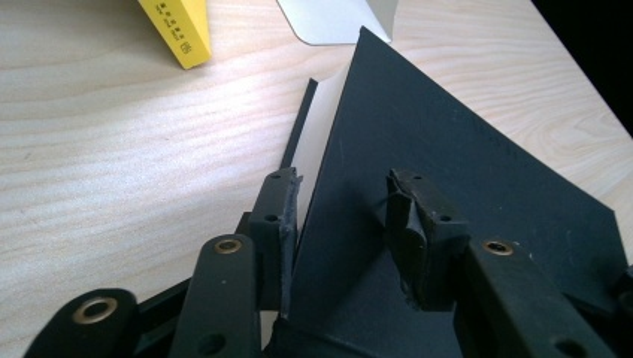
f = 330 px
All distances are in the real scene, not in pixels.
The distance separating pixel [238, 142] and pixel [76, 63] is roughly 71 mm.
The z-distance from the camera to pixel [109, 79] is 134 mm.
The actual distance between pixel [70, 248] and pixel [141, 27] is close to 105 mm.
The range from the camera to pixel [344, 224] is 96 mm.
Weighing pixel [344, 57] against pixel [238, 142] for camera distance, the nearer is pixel [238, 142].
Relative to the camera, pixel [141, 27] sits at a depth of 151 mm.
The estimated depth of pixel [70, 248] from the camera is 105 mm.
